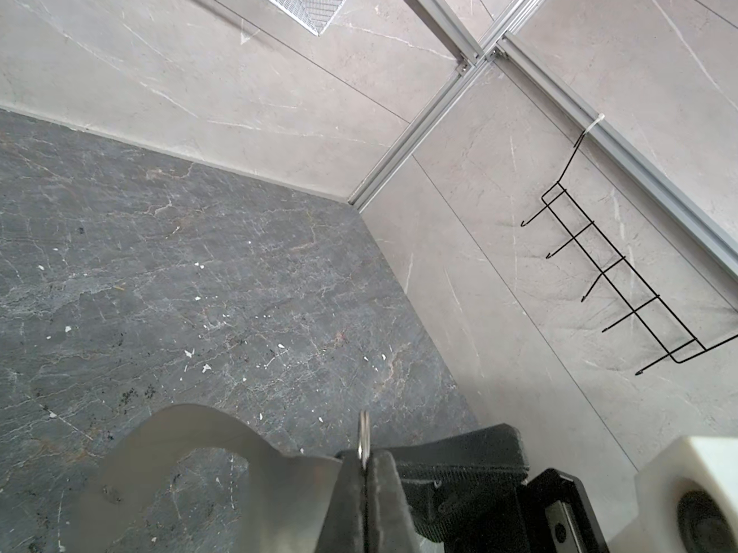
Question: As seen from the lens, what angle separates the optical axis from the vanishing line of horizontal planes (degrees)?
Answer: 29°

